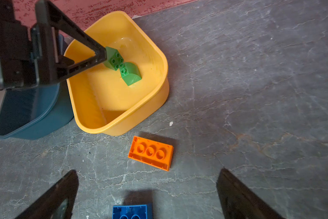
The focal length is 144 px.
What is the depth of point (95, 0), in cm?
40.3
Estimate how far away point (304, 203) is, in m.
0.145
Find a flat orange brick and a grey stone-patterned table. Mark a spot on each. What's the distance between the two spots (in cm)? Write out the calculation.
Flat orange brick: pixel (150, 153), depth ≈ 21.4 cm
Grey stone-patterned table: pixel (253, 84), depth ≈ 21.3 cm
Offset across the image ≈ 18.0 cm
Depth offset = 21.4 - 21.3 = 0.1 cm
Distance = √(offset across the image² + depth offset²) = √(18.0² + 0.1²) = 18.0 cm
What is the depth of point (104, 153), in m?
0.251
